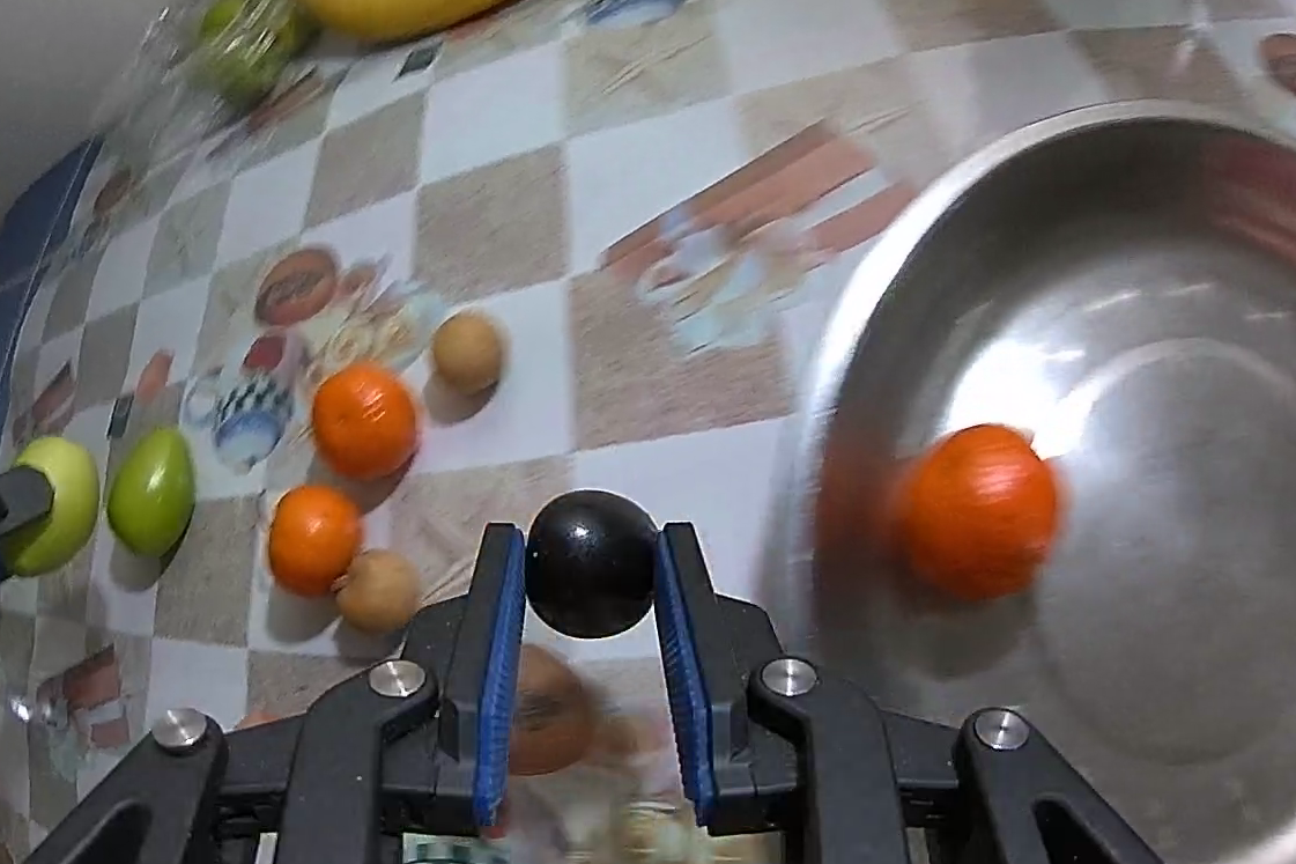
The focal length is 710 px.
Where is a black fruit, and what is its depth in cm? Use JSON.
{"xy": [591, 563], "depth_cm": 11.8}
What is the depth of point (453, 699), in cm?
7.7
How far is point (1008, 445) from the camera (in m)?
0.130
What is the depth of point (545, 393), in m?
0.222
